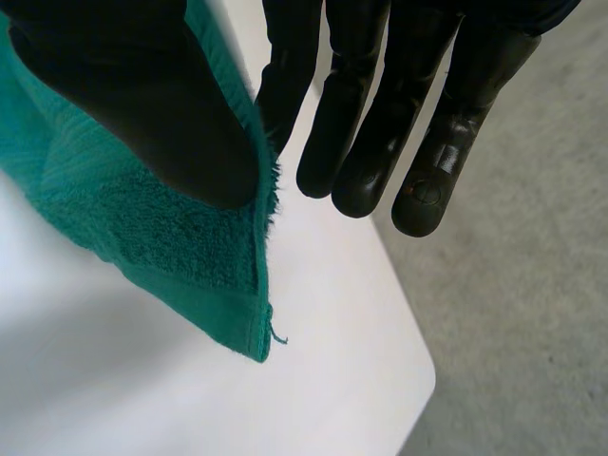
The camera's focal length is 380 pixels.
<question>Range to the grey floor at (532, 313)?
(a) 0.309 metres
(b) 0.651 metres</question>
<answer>b</answer>
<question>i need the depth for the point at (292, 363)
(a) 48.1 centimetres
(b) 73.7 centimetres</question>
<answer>a</answer>
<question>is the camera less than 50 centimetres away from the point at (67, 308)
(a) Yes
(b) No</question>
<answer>a</answer>
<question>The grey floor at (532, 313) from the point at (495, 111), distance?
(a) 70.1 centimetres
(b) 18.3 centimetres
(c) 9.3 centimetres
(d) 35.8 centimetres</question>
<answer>d</answer>
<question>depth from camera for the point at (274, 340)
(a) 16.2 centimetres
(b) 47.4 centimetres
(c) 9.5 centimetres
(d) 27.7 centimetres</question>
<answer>b</answer>
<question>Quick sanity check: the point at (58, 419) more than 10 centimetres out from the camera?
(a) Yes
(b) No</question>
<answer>a</answer>
